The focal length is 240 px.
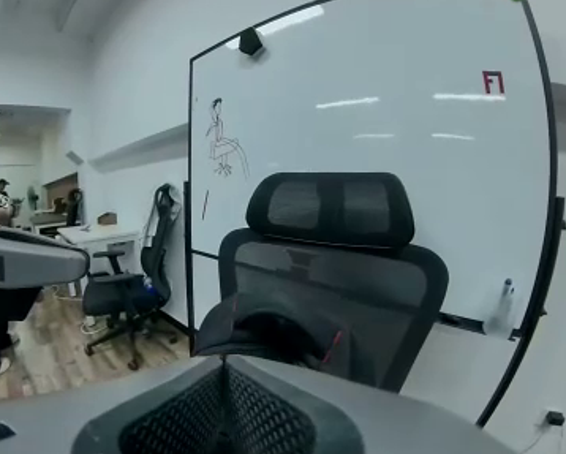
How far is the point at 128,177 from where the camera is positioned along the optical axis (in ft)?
5.925

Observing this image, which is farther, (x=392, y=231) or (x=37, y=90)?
(x=37, y=90)

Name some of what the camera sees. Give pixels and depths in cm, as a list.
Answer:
- bag (264, 326): 33.0 cm

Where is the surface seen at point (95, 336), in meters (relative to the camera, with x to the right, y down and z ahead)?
(-1.379, 0.840, 1.326)

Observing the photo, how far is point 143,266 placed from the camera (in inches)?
57.50

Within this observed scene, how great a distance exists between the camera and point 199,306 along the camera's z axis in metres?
1.062

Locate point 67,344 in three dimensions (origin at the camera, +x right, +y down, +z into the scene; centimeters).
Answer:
(-152.6, 86.8, 115.4)

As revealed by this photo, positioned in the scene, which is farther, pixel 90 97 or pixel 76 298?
pixel 90 97

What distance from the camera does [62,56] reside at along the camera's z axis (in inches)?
67.46

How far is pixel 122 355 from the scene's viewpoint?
1220 millimetres

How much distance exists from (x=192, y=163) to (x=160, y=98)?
0.706m

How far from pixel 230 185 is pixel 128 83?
1.543 m

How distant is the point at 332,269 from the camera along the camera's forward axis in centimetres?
55.4

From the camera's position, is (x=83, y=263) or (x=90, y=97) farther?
(x=90, y=97)

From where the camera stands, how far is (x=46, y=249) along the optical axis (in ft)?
0.398

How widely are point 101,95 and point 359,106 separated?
8.333ft

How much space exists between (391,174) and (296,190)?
0.215m

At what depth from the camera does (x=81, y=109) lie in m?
2.043
